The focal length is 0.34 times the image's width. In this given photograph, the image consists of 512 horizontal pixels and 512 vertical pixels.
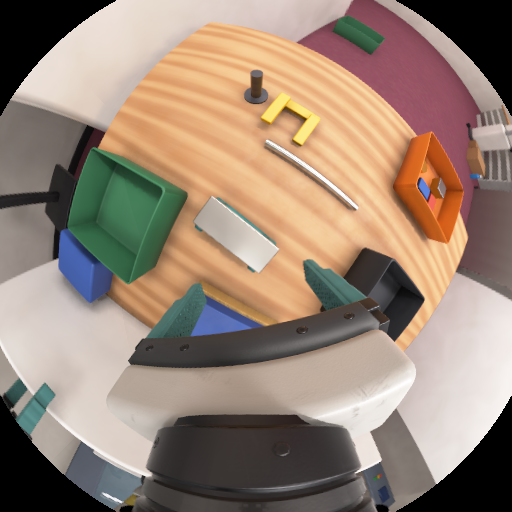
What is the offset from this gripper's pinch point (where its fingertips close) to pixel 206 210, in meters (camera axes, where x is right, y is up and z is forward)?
(-0.069, 0.095, 0.060)

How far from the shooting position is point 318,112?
0.26 m

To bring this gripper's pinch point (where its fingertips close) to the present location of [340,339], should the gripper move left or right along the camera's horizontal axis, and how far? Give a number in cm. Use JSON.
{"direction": "right", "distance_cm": 3.3}

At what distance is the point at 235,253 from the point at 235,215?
5.6 centimetres

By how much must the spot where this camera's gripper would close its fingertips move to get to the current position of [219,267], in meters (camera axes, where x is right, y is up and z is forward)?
(-0.070, 0.005, 0.161)

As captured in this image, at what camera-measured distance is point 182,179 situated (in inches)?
11.78

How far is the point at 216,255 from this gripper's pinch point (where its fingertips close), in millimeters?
174

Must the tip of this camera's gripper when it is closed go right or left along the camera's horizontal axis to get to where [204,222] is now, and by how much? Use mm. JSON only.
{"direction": "left", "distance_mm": 73}

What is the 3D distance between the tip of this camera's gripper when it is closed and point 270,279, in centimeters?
17.4

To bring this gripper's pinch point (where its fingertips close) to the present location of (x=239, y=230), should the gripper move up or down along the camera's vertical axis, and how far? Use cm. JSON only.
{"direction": "up", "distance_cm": 6.5}

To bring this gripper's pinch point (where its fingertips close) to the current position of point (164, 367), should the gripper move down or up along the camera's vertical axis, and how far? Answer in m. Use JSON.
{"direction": "down", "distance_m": 0.017}

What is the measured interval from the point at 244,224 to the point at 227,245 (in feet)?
0.13

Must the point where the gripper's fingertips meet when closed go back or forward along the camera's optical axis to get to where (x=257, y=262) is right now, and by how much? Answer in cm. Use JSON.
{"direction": "forward", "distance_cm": 8.1}

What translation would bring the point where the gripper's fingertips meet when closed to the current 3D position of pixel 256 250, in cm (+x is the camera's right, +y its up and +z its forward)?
(0.4, 3.6, 7.7)

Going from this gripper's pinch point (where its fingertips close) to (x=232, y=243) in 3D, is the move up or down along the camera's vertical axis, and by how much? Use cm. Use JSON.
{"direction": "up", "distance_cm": 4.6}

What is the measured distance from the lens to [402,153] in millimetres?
279

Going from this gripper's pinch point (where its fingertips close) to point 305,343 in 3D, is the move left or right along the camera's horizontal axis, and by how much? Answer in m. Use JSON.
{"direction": "right", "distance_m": 0.021}

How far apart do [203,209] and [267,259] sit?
0.12 meters

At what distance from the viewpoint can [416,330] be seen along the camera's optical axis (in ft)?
1.39

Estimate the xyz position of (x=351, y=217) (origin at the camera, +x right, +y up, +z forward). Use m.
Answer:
(0.199, 0.080, 0.323)
